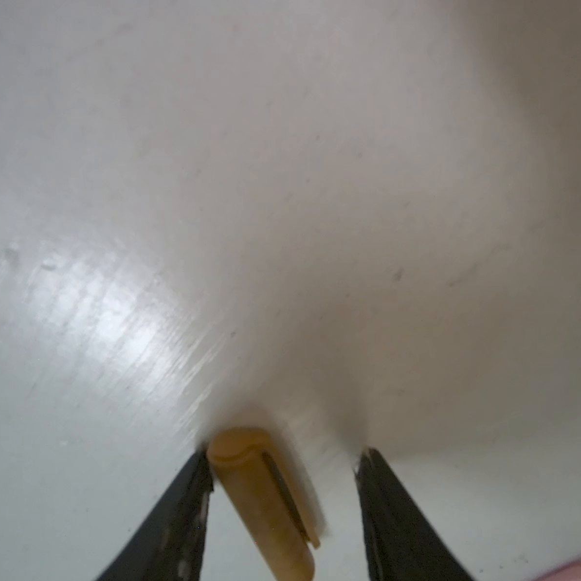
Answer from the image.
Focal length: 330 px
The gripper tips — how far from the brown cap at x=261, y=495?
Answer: 10 mm
